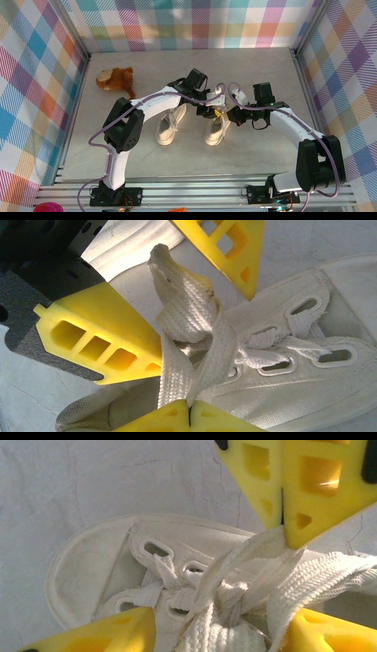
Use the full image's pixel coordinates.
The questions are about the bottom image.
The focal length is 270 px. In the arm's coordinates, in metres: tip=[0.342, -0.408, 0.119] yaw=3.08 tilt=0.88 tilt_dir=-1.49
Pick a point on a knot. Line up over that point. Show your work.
Knot: at (236, 598)
Spot straight below the gripper: (216, 621)
Error right in the picture ≈ 0.006 m
Error up in the picture ≈ 0.008 m
Picture right, in the arm's axes = (cos(yaw), sin(yaw)) = (cos(3.08), sin(3.08)) = (-0.998, 0.062)
Picture up, in the arm's axes = (-sin(yaw), cos(yaw)) = (-0.062, -0.998)
Move = error right × picture right + error up × picture up = 0.006 × (-0.998, 0.062) + 0.008 × (-0.062, -0.998) = (-0.006, -0.008) m
Target = tip + move = (0.342, -0.408) + (-0.006, -0.008) = (0.336, -0.416) m
Distance to move = √((-0.006)² + (-0.008)²) = 0.010 m
Lined up before moving (within 0.02 m)? 0.010 < 0.02, so yes
